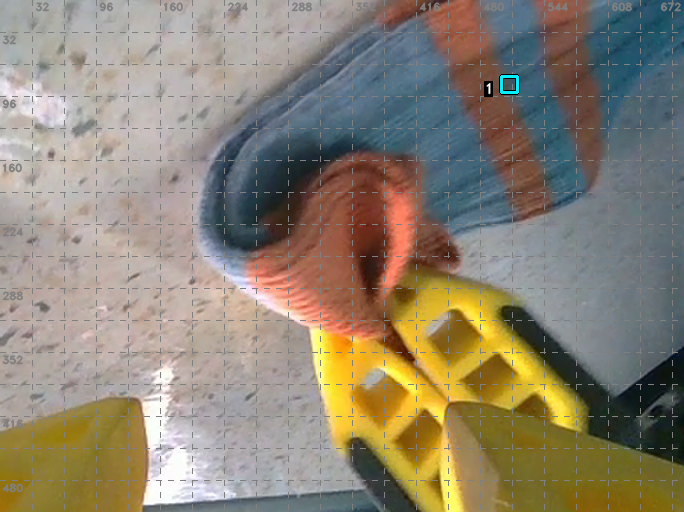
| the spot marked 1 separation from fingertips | 87 mm |
